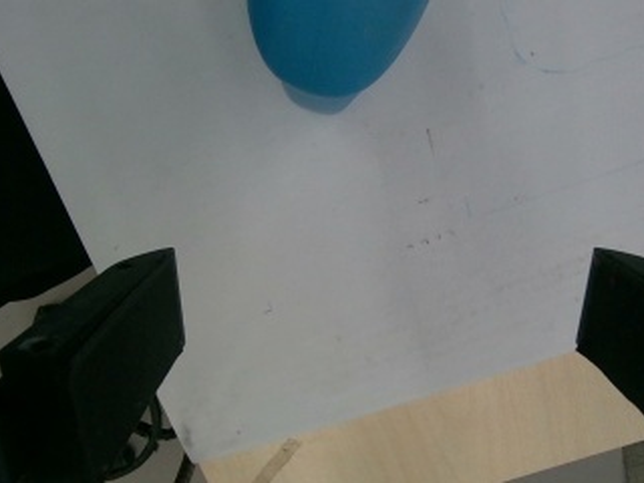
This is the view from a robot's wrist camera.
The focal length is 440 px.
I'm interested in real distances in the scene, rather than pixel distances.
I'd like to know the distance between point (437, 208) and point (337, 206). 2.6 inches.
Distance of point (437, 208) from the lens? 11.3 inches.
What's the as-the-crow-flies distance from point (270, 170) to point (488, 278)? 6.5 inches.
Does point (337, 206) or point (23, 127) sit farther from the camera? Point (23, 127).
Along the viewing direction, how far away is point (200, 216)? 11.4 inches.
